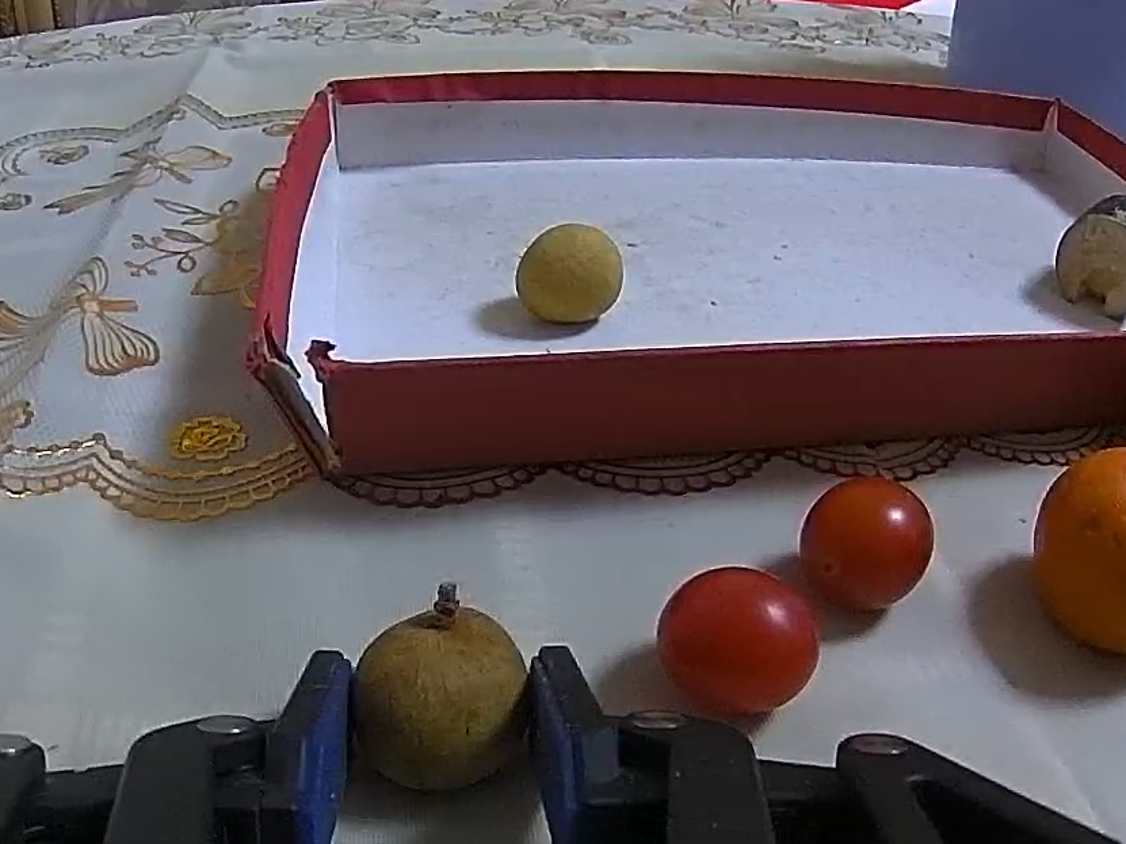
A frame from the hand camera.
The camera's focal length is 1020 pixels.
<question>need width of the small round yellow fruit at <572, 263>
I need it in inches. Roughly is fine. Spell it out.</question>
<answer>one inch</answer>
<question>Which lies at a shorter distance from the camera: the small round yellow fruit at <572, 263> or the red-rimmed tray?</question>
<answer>the small round yellow fruit</answer>
